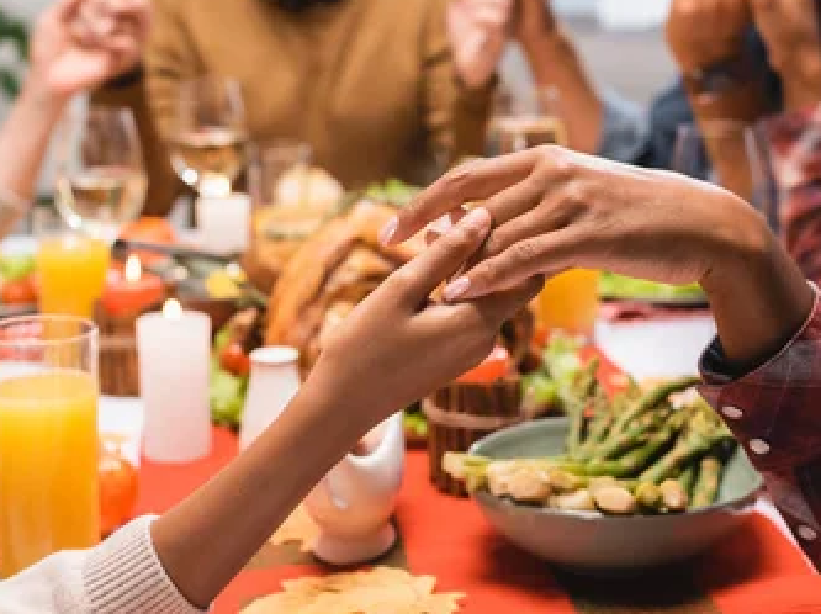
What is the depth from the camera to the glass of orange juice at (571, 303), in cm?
188.9
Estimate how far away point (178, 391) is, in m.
1.521
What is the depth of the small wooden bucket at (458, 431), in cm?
143.1
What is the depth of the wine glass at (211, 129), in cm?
248.8
